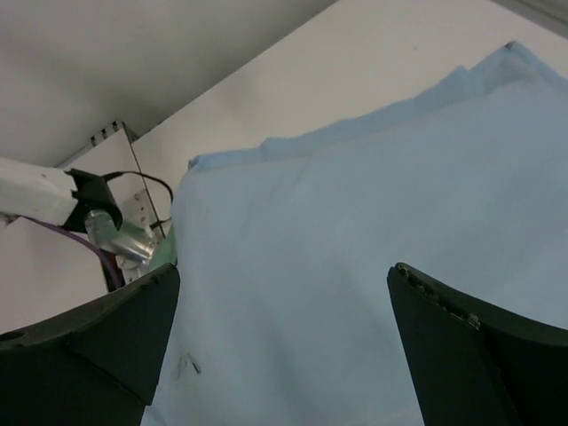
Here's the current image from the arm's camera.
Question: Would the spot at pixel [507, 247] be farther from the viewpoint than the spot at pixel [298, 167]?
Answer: No

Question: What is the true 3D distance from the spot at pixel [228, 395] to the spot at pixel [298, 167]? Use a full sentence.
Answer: The segment joining the spot at pixel [228, 395] and the spot at pixel [298, 167] has a length of 34.2 centimetres.

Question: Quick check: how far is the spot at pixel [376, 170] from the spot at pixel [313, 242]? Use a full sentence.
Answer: Measured point to point, the spot at pixel [376, 170] and the spot at pixel [313, 242] are 13.6 centimetres apart.

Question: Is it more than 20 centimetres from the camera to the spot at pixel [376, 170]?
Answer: Yes

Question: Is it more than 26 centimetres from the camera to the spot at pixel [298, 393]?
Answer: Yes

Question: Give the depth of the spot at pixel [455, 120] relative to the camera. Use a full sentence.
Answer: The spot at pixel [455, 120] appears at a camera distance of 50.3 centimetres.

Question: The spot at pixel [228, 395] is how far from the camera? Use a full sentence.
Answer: The z-distance from the camera to the spot at pixel [228, 395] is 44.8 centimetres.

